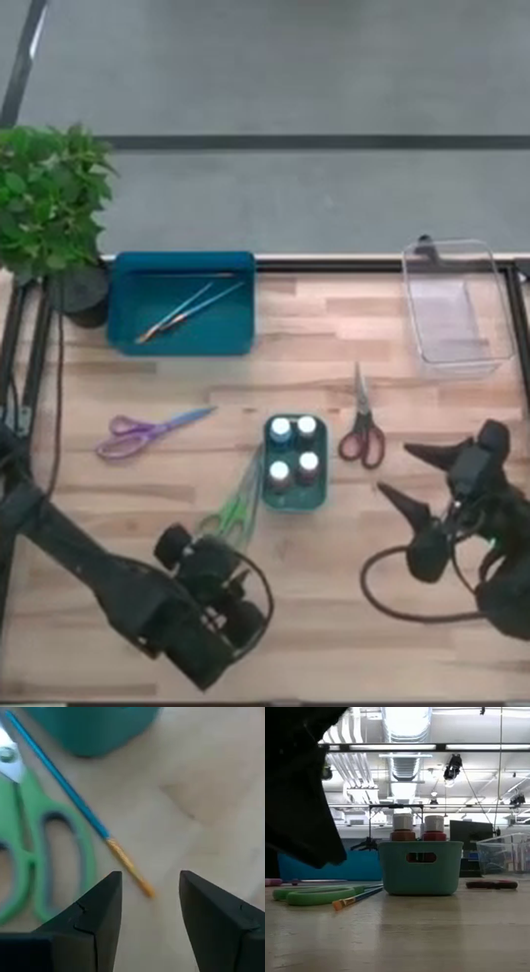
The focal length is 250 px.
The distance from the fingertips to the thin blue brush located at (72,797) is 82mm.
